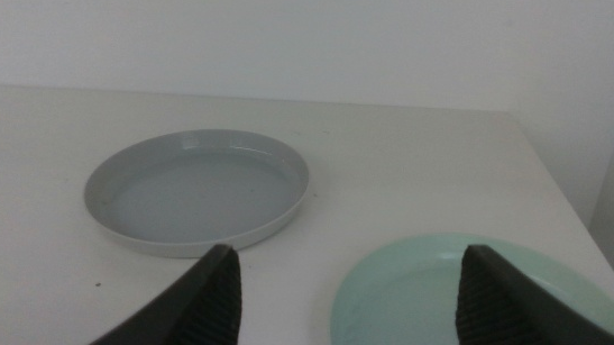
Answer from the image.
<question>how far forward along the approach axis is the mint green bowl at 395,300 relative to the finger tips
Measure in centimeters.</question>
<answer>18.2 centimeters.</answer>
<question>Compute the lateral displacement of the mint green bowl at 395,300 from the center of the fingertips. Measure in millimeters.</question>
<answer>Best guess: 38 millimeters right.</answer>
